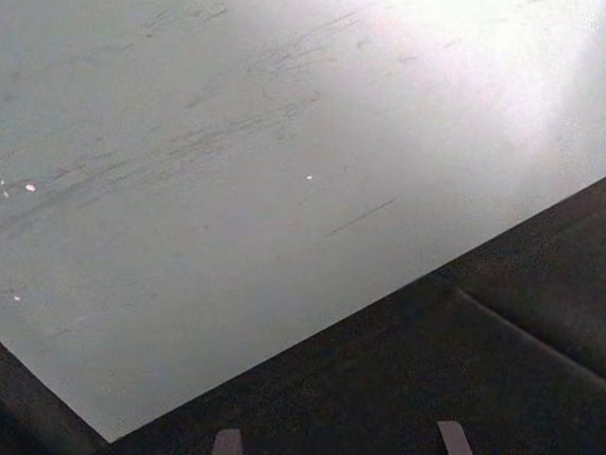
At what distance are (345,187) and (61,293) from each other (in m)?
0.400

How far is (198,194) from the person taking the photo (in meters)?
0.651

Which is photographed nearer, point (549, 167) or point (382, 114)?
point (382, 114)

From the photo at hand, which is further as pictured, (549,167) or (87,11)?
(549,167)

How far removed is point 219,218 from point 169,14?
0.252 metres

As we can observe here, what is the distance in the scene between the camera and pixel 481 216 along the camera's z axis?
0.796 meters

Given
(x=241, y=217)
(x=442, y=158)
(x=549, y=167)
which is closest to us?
(x=241, y=217)

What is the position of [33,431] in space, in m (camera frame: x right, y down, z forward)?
(-0.300, 0.227, 0.549)

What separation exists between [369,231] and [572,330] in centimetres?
43.6

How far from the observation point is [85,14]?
56.7 centimetres

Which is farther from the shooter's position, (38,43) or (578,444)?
(38,43)

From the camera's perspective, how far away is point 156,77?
603 millimetres

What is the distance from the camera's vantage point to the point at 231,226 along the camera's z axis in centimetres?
67.4

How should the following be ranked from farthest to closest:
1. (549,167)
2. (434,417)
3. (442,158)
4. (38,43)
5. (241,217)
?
(549,167), (442,158), (241,217), (38,43), (434,417)

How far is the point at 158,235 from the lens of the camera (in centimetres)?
64.9

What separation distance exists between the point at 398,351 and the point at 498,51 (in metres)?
0.549

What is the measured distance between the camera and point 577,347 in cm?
30.2

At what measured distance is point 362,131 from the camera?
0.695 m

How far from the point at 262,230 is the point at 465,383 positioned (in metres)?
0.421

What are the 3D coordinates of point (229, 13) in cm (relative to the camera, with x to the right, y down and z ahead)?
(-8.8, -25.7, 60.8)

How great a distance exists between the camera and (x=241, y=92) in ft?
2.084

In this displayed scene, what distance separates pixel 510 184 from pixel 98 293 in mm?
639

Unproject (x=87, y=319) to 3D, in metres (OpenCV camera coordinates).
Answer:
(-0.281, 0.120, 0.650)
